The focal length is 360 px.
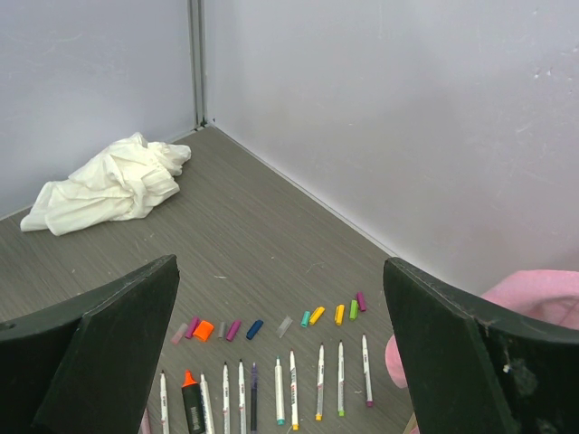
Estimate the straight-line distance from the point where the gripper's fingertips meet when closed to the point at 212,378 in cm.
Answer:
53.6

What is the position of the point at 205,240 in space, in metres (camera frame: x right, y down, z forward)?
(-0.176, 0.045, 0.796)

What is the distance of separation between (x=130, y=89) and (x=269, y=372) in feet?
2.425

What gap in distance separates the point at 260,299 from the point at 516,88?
0.570 metres

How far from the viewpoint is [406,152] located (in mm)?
707

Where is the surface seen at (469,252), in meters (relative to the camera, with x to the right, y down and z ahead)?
(0.378, 0.065, 0.723)

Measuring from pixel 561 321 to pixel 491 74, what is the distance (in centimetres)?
42.9

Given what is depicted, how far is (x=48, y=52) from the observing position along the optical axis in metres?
0.703

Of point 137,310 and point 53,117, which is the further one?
point 53,117

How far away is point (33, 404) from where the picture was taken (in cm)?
6.7

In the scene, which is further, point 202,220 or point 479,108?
point 202,220

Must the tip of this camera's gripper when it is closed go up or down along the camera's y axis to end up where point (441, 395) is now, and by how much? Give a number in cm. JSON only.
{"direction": "down", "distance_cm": 2.9}

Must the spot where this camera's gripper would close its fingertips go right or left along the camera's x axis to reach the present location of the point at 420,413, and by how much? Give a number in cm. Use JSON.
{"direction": "right", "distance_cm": 4.5}

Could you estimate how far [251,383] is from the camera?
23.86 inches

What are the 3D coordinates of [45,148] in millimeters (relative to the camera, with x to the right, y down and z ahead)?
(-550, -166, 809)

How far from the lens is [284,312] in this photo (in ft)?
2.314

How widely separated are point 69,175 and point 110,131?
0.157m

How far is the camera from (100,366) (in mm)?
88

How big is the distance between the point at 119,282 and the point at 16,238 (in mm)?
809

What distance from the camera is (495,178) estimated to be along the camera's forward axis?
0.617 metres

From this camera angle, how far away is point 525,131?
0.553m

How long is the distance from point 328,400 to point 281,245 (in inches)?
13.35

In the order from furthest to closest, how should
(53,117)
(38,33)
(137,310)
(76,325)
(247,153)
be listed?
(247,153) → (53,117) → (38,33) → (137,310) → (76,325)

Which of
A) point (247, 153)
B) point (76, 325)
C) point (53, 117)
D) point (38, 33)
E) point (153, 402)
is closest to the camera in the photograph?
point (76, 325)

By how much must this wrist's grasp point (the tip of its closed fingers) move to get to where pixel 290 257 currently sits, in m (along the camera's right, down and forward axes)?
(0.016, 0.063, 0.646)

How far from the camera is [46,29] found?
0.680 meters

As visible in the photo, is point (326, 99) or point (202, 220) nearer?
point (326, 99)
